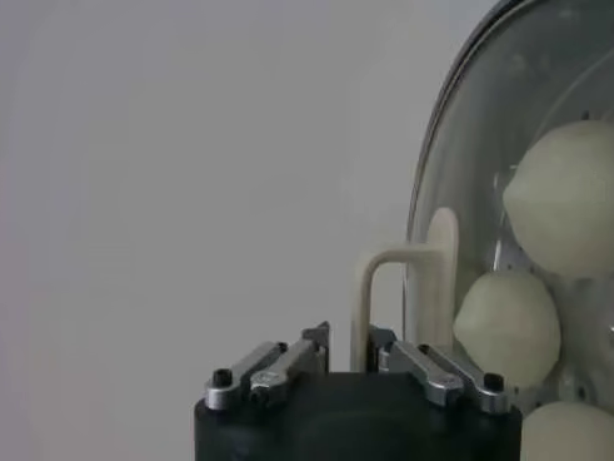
How far back from the lens is the surface at <524, 211> in m? Answer: 0.188 metres.
How far back from the lens is the surface at <377, 55> in m? Answer: 0.470 metres.
How far back from the lens is the surface at <209, 123> in m? Answer: 0.487 metres.
How far back from the lens is the surface at <295, 94> in m? Answer: 0.476 metres.
How far back from the lens is the surface at <141, 361> in m? Answer: 0.507 metres.
How far back from the lens is the surface at <74, 282> in m? Answer: 0.508 metres.
Measure the straight-line distance from the surface at <524, 211> to the surface at <377, 55>. (Unit: m) Answer: 0.342 metres.
Quick one: depth of the surface at <538, 258> in m? Answer: 0.195 metres.
